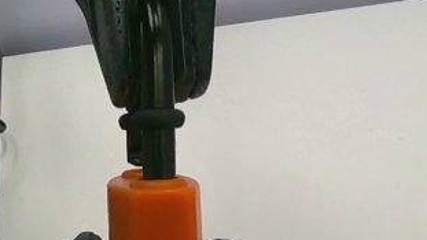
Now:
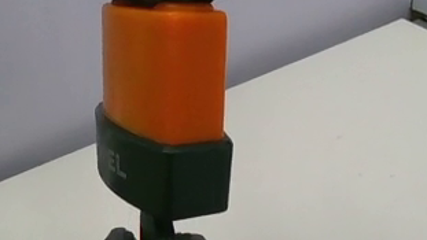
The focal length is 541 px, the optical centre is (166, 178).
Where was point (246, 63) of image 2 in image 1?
out of view
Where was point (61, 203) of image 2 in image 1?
[88, 88]
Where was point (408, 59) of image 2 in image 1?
out of view
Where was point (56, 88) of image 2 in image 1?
out of view
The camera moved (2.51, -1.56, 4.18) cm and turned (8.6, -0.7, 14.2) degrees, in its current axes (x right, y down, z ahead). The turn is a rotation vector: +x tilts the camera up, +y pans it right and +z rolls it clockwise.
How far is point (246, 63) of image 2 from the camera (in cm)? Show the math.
Same point in image 1: out of view, so can't triangulate
Estimated depth ≈ 82.6 cm
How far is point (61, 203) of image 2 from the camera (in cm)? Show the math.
Same point in image 1: (88, 88)
Lens distortion: small
With the camera's turn undone = (88, 88) rotated by (-8.6, 0.7, -14.2) degrees = (86, 190)
Disparity in x = 86 - 61 = 25 px
Pixels from centre = 86 - 166 = -80 px
Depth = (focal length × move right - pixels from centre × move ahead) / disparity = (541 × 2.51 - (-80) × 4.18) / 25 = (1357.91 - (-334.4)) / 25 = 1692.31 / 25 = 67.7 cm
